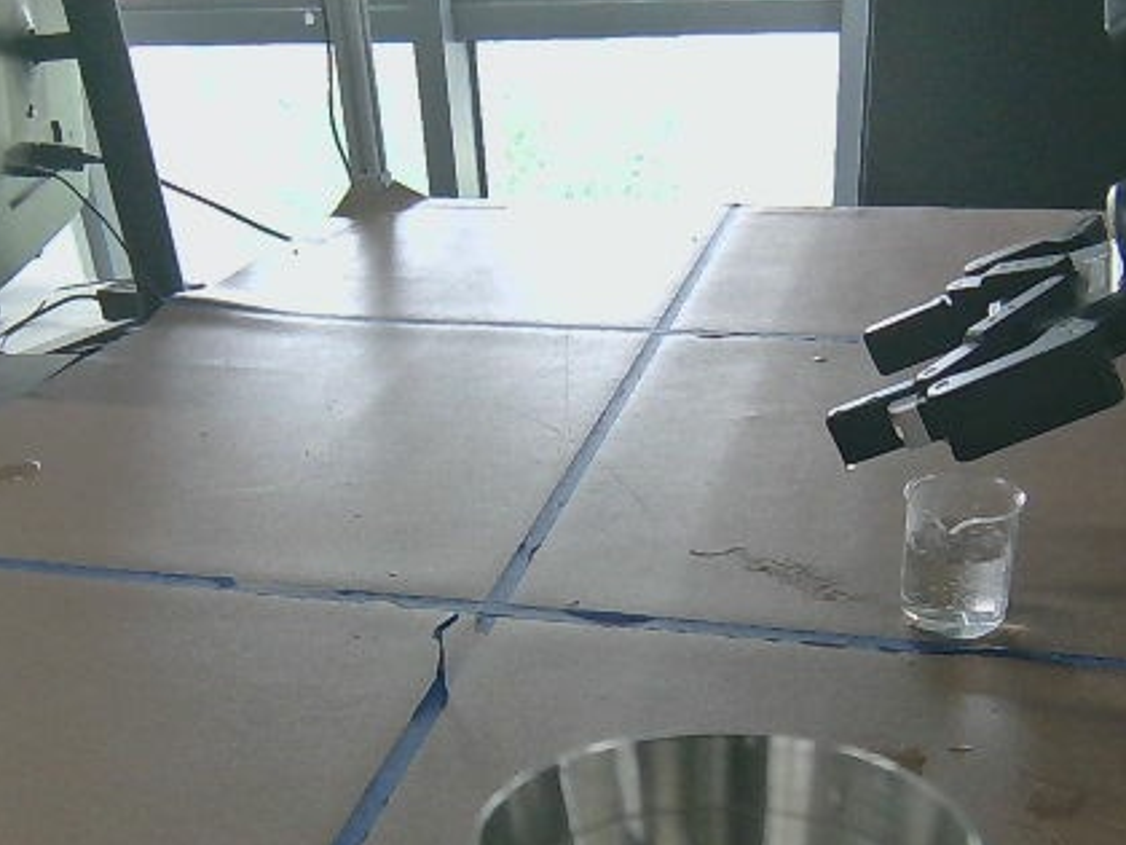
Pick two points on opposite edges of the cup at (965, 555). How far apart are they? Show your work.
True size ≈ 4.4 cm
Edge pixels: (904, 547), (1010, 562)
Size in pixels = √((1010 - 904)² + (562 - 547)²) = 107 px
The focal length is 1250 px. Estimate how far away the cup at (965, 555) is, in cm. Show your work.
Depth = focal length · true size / size in pixels = 1250 · 4.4 / 107 = 51.4 cm
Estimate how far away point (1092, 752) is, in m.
0.470
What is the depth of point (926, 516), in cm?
52.1
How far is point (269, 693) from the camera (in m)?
0.521
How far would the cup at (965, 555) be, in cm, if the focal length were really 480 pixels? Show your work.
Depth = focal length · true size / size in pixels = 480 · 4.4 / 107 = 19.7 cm
